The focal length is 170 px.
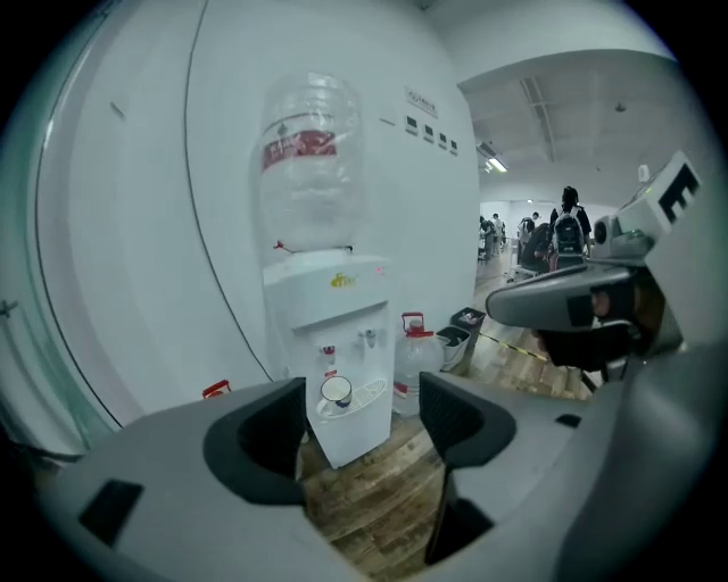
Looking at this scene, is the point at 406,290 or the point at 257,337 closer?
the point at 257,337

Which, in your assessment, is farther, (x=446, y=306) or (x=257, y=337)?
(x=446, y=306)

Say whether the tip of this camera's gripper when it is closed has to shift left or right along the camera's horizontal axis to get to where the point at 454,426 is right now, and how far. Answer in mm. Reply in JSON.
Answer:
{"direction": "right", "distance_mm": 30}

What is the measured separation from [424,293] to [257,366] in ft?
2.981

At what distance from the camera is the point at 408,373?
71.9cm

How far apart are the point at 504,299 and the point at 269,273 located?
0.396m

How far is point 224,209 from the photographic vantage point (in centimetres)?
37.6

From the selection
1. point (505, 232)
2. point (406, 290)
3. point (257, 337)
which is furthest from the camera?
point (505, 232)

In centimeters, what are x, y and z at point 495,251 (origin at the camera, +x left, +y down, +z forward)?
(-419.3, -126.3, 464.9)

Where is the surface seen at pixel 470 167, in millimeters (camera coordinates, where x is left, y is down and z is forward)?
(-782, -914, 986)

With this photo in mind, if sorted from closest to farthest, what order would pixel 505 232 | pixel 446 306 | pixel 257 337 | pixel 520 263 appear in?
pixel 257 337 < pixel 446 306 < pixel 520 263 < pixel 505 232

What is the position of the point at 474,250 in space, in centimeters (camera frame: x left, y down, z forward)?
(-89.8, -33.0, 123.6)

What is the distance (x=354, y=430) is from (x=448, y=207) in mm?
1229

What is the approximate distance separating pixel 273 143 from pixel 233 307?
45.8 cm

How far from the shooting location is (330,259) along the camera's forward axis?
36.9cm

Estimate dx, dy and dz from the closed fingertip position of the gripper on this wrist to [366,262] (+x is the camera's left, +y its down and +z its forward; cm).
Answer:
(0.3, -11.6, 25.6)

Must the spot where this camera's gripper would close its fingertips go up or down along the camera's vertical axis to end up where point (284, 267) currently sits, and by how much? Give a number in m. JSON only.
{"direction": "up", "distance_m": 0.105}

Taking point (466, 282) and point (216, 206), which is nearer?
point (216, 206)

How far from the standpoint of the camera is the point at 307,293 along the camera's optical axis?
0.312 meters

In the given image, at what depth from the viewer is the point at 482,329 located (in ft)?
4.826

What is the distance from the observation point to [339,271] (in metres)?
0.335

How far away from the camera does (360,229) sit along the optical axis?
408mm

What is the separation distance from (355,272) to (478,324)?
125.9 cm

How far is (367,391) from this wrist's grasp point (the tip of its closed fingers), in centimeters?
47.0

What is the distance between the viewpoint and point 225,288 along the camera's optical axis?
0.431 meters

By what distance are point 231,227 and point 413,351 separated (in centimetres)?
81.4

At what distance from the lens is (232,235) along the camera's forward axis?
0.409 m
